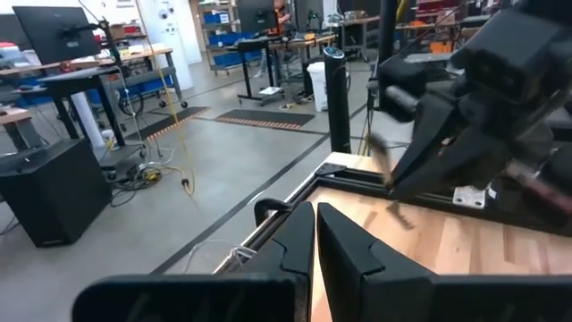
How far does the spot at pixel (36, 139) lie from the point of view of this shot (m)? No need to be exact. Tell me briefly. Looks like 2.2 metres.
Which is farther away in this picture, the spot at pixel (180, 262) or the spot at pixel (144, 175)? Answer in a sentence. The spot at pixel (144, 175) is more distant.
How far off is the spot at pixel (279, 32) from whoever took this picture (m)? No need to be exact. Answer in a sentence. That's 4.3 metres.
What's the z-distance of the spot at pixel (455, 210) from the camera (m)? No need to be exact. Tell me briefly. Roughly 0.5 metres from the viewpoint.
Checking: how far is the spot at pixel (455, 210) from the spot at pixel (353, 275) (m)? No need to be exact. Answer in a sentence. It comes to 0.6 metres.
